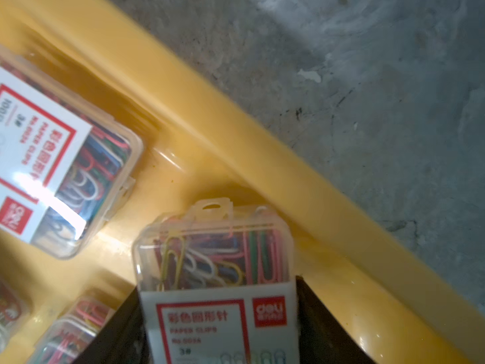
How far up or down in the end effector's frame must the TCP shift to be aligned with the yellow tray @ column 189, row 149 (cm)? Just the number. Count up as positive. 4.8
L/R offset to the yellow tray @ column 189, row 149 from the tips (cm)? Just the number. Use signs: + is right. -1.3
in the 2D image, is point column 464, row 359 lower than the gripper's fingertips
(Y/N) Y
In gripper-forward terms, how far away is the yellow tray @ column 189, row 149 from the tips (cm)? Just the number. 3.0
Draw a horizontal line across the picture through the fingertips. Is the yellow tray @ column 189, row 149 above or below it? above
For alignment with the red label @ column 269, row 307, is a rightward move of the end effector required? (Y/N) Y
